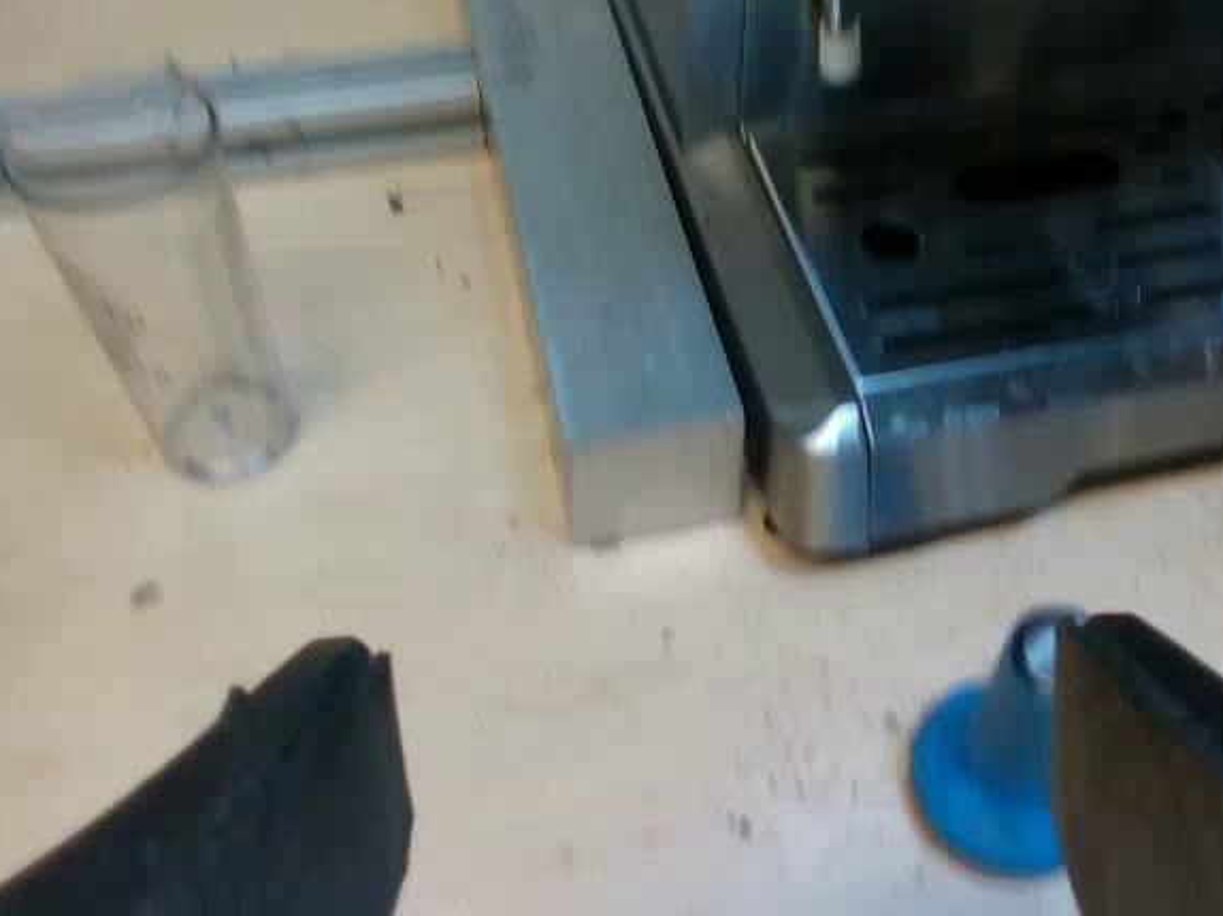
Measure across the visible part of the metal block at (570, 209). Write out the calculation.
Real span ≈ 5.0 cm
Opposite edges: (514, 221), (670, 190)
Span in the image = √((670 - 514)² + (221 - 190)²) = 159 px
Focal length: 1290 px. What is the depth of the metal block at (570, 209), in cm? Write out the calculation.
Depth = focal length · real span / span in the image = 1290 · 5.0 / 159 = 40.6 cm
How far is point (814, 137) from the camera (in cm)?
41.2
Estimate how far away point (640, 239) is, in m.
0.390
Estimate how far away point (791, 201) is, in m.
0.394
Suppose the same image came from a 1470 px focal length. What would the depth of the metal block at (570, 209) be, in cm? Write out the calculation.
Depth = focal length · real span / span in the image = 1470 · 5.0 / 159 = 46.2 cm
